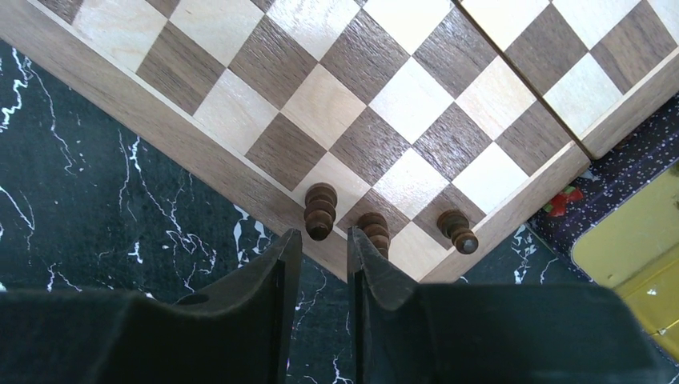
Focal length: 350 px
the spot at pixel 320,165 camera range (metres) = 0.180
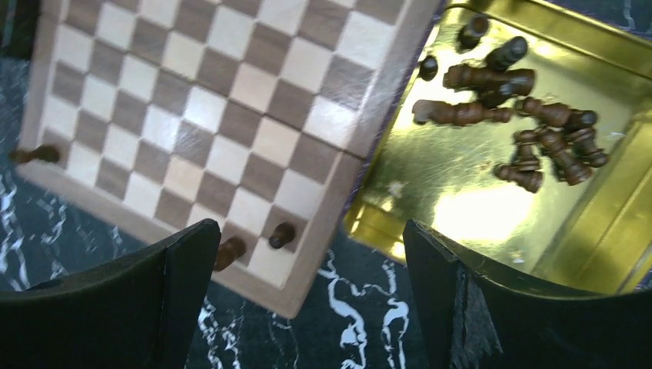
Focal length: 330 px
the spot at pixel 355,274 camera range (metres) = 0.279
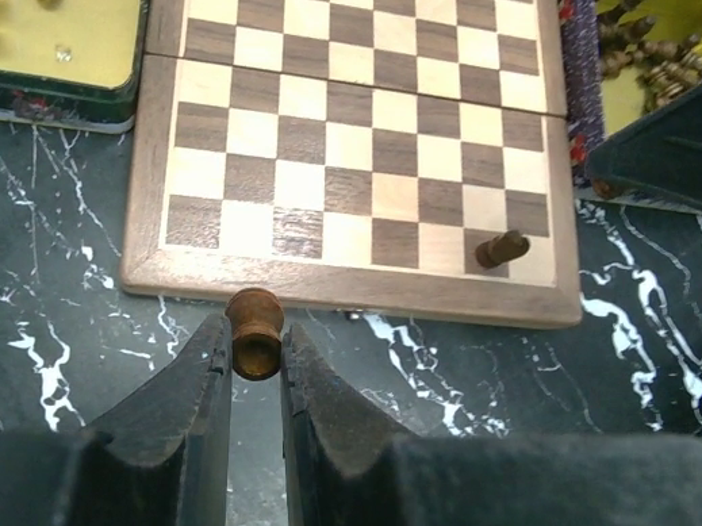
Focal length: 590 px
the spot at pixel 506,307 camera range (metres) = 0.381
